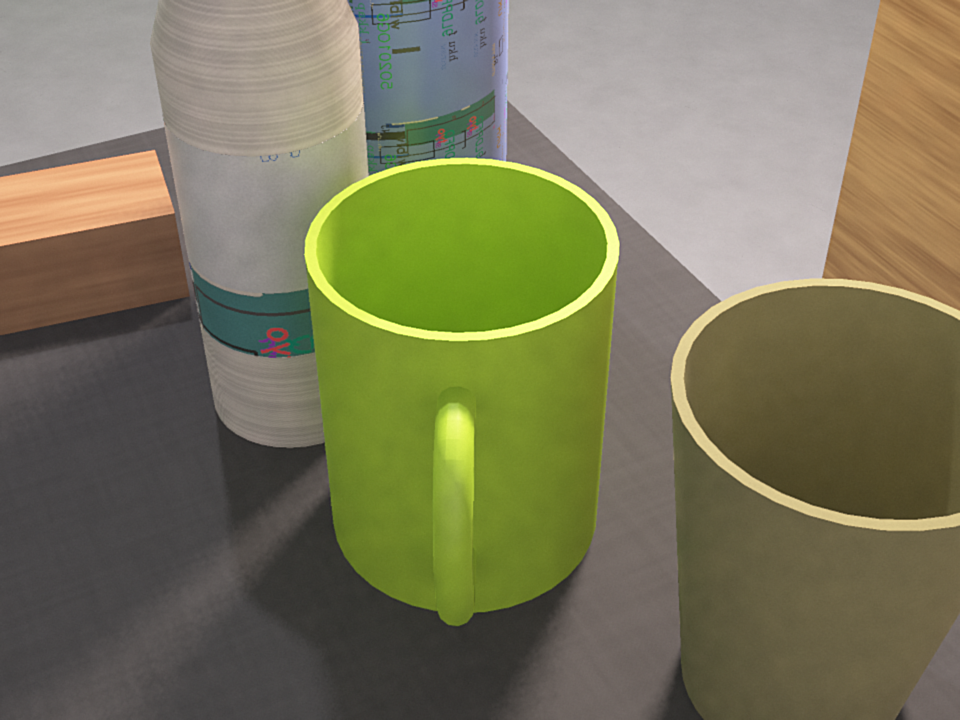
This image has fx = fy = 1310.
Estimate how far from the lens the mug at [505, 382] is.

334 millimetres

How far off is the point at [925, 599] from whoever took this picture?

293 millimetres

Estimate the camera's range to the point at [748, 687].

332 millimetres

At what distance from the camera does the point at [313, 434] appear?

443 millimetres

